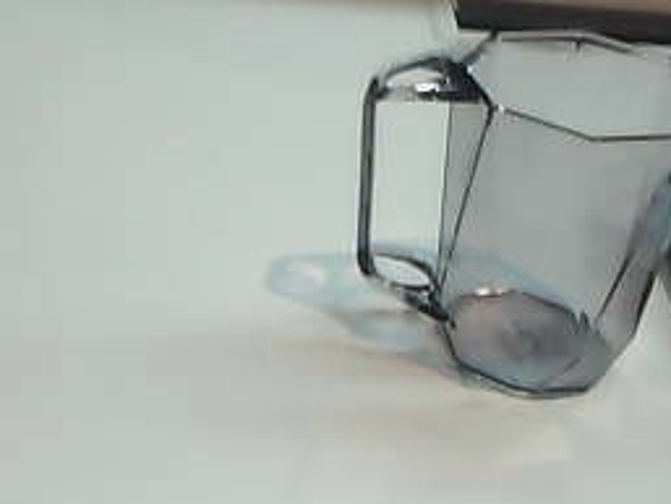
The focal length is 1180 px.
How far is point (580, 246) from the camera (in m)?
0.364
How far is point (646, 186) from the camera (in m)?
0.352
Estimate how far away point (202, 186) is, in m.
0.501
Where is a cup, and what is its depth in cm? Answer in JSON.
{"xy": [560, 202], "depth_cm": 35.5}
